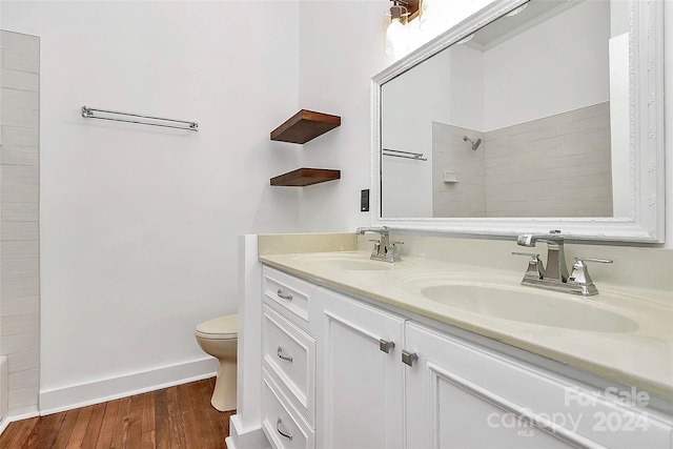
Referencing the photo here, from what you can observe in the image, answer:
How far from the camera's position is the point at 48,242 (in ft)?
5.70

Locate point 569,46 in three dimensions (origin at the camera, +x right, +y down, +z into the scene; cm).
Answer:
(64, -49, 94)

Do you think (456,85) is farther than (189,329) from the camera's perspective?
No

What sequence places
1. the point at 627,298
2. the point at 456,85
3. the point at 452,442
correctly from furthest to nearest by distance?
the point at 456,85 → the point at 627,298 → the point at 452,442

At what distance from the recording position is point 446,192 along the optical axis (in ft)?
4.28

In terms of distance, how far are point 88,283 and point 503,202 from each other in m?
2.04

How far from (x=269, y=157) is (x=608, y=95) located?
73.7 inches

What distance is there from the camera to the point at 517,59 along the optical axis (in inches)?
42.3

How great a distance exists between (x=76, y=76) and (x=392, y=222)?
71.7 inches

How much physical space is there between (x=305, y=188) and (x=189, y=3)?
1.32 m

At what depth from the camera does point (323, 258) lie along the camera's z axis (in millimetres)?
1437

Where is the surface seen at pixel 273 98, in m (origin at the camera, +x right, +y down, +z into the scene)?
(-0.43, -0.87, 2.35)

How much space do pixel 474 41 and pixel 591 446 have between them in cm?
121

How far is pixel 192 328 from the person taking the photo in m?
2.09

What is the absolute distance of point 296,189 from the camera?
2.43m

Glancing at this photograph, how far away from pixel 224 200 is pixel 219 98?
0.65m

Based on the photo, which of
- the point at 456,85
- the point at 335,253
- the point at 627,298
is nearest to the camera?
the point at 627,298

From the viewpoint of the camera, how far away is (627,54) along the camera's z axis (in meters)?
0.80

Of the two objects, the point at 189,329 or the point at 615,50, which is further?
the point at 189,329

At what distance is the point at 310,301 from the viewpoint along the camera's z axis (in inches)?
40.8

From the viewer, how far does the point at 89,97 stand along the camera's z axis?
1836 millimetres

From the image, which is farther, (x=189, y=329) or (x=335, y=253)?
(x=189, y=329)

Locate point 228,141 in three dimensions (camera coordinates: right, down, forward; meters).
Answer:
(-0.69, -0.53, 2.19)
